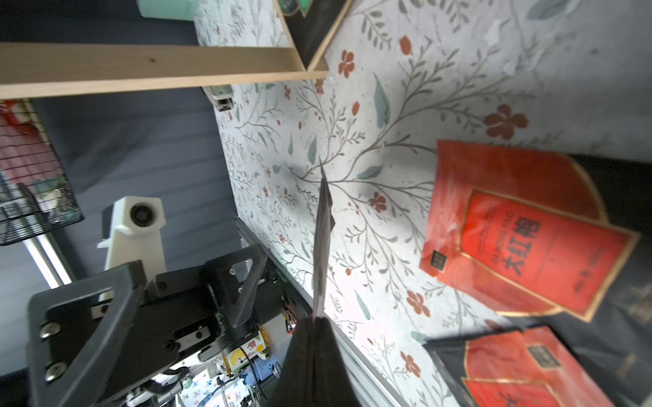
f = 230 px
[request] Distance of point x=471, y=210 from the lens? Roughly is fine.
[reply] ~12 cm.
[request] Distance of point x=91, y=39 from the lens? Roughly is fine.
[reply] ~43 cm.
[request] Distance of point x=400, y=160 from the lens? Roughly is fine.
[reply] ~15 cm.
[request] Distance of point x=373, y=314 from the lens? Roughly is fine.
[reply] ~22 cm.
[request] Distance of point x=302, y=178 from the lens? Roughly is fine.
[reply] ~26 cm.
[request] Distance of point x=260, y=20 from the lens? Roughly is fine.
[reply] ~25 cm.
